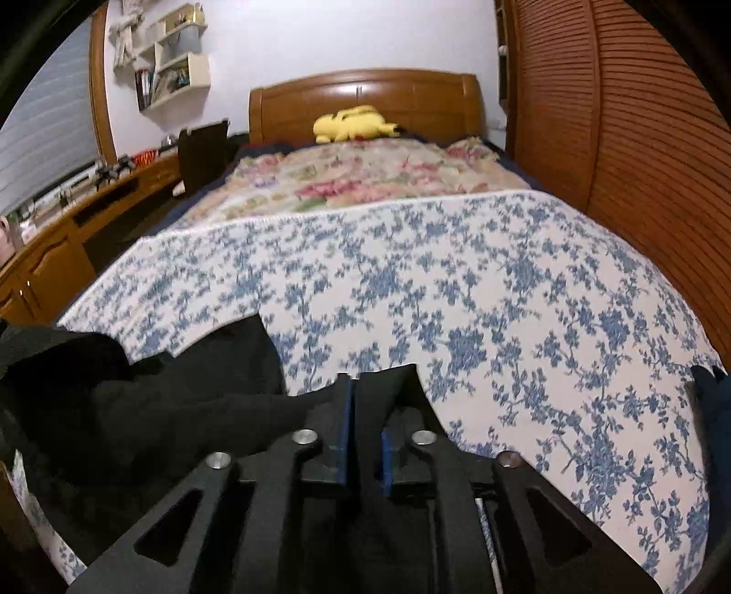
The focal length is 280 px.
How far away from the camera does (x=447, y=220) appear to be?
55.9 cm

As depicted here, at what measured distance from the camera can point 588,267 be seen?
0.376 metres

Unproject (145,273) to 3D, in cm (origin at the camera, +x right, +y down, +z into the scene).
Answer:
(-53.6, -10.1, 54.9)

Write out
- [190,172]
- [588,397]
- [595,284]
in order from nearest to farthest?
[588,397]
[595,284]
[190,172]

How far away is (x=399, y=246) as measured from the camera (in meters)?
0.512

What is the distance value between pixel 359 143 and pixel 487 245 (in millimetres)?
1197

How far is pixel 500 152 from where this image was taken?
3.966ft

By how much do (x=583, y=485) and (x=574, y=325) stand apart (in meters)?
0.215

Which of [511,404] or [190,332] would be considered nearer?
[511,404]

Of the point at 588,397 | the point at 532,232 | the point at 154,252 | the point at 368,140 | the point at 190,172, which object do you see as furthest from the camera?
the point at 368,140

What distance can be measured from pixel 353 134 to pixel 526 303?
1408 mm

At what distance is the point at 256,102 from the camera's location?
4.508ft

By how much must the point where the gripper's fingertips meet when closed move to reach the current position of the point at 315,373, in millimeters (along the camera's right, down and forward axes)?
(-58, 29, 189)

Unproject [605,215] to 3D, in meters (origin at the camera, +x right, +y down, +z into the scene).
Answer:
(0.724, -0.302, 0.618)

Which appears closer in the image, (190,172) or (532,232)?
(532,232)

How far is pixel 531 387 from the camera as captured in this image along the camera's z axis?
269 millimetres

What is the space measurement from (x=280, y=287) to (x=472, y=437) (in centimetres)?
35.8

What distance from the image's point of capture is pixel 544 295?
1.191ft

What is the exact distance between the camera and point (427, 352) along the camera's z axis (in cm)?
32.7

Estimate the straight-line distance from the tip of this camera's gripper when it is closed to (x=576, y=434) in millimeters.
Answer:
236

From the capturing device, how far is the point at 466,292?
399mm

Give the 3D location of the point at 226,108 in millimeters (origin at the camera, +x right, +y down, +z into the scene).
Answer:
(-942, -1394, 1408)

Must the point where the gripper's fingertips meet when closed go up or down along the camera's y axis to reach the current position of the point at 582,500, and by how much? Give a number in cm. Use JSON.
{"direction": "down", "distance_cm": 12.4}

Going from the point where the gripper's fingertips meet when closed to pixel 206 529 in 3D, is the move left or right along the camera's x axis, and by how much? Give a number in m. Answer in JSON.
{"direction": "left", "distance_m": 0.036}

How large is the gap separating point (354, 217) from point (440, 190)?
31.8cm

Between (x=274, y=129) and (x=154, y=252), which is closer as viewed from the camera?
(x=154, y=252)

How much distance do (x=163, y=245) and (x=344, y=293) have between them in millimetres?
618
